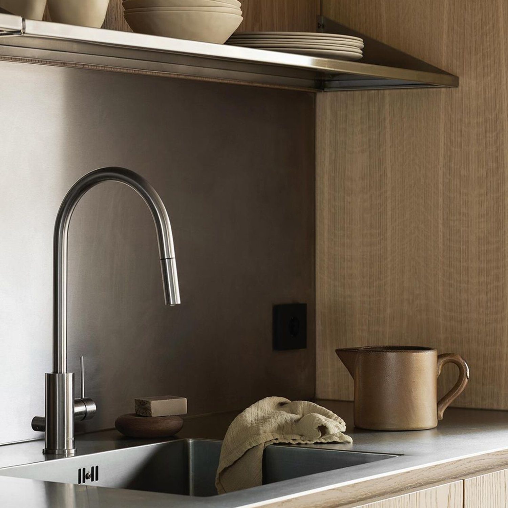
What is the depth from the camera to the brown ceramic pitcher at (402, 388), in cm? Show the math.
Edge pixels: (347, 371), (470, 372)
Physical size parallel to the image plane ≈ 19.0 cm
Size in the image = √((470 - 347)² + (372 - 371)²) = 123 px
Focal length ≈ 2090 px
Depth = focal length · physical size / size in the image = 2090 · 19.0 / 123 = 322.8 cm
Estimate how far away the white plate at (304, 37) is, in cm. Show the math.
Edge pixels: (230, 37), (361, 38)
Physical size parallel to the image plane ≈ 20.2 cm
Size in the image = √((361 - 230)² + (38 - 37)²) = 131 px
Depth = focal length · physical size / size in the image = 2090 · 20.2 / 131 = 322.3 cm
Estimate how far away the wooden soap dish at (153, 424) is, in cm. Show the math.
Edge pixels: (114, 424), (182, 428)
Physical size parallel to the image plane ≈ 10.3 cm
Size in the image = √((182 - 114)² + (428 - 424)²) = 68 px
Depth = focal length · physical size / size in the image = 2090 · 10.3 / 68 = 316.6 cm
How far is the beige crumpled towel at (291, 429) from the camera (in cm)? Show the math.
Edge pixels: (215, 483), (345, 422)
Physical size parallel to the image plane ≈ 21.4 cm
Size in the image = √((345 - 215)² + (483 - 422)²) = 144 px
Depth = focal length · physical size / size in the image = 2090 · 21.4 / 144 = 310.6 cm
